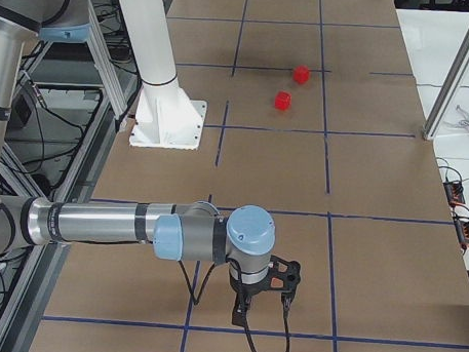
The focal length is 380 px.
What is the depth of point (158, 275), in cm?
111.1
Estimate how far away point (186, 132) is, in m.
1.44
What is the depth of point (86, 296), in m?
1.08
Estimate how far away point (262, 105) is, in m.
1.56
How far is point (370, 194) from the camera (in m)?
1.29
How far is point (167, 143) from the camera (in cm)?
140.8
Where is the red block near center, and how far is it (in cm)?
(282, 100), 151.8 cm
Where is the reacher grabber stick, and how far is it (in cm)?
(466, 122), 164.5 cm
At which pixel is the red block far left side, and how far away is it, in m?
(301, 73), 1.620 m
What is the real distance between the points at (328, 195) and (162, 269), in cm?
59.5
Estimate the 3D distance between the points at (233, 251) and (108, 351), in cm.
59.5
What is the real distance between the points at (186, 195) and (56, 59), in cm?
279.2
